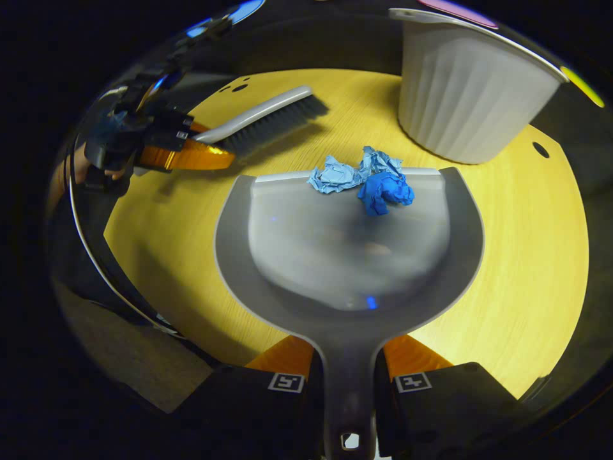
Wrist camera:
Q: Tell me how far into the scene the grey plastic dustpan located at (350, 255) sits, measured from the camera. In cm, please. A rough figure will do. Number only.
A: 17
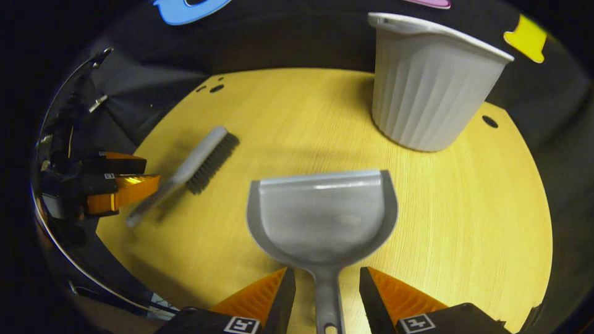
Q: Tell me how far into the scene the point at (311, 158) sits, measured from the camera. In cm, please. A rough figure will do. Number only.
A: 33
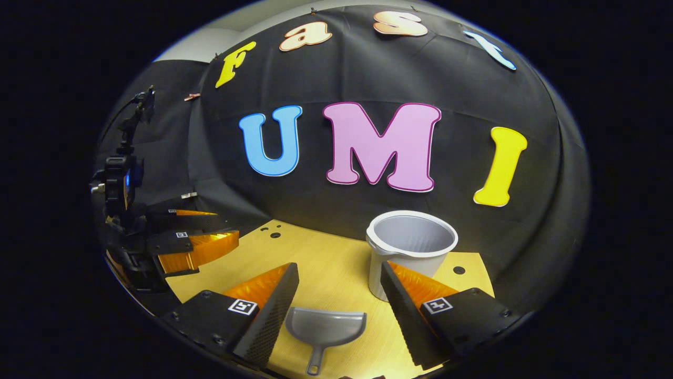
Q: Tell me how far into the scene the yellow wooden desktop located at (336, 273) sits, measured from the camera. In cm, please. A rough figure will do. Number only.
A: 51
